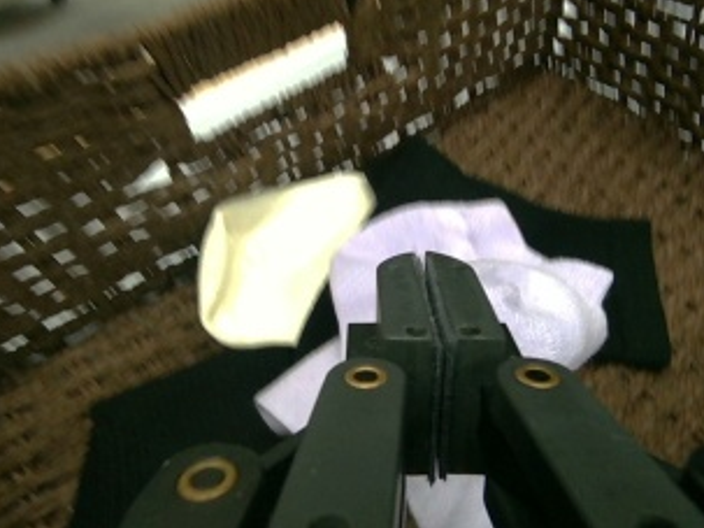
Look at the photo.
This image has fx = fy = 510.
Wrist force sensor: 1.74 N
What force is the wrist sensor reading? 1.74 N
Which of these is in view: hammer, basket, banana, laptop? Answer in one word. Basket
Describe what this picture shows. A dark gripper is held over several pieces of fabric in black, pale lavender and pale yellow, lying inside a brown woven basket.
How far do you reckon the spot at pixel (x=674, y=350) is from the black cloth at (x=619, y=277)? A rough figure will do. Reply in plain English. From the spot at pixel (x=674, y=350) to the black cloth at (x=619, y=277) it is 0.04 m.
What's the distance from my viewpoint to the spot at pixel (x=108, y=324)? A rough figure will do. Reply in plain English. The camera depth at the spot at pixel (x=108, y=324) is 0.22 m.
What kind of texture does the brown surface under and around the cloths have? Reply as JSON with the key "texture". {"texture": "woven"}
the depth at the spot at pixel (x=70, y=119)? A rough figure will do. Reply in plain English. The depth of the spot at pixel (x=70, y=119) is 0.17 m.
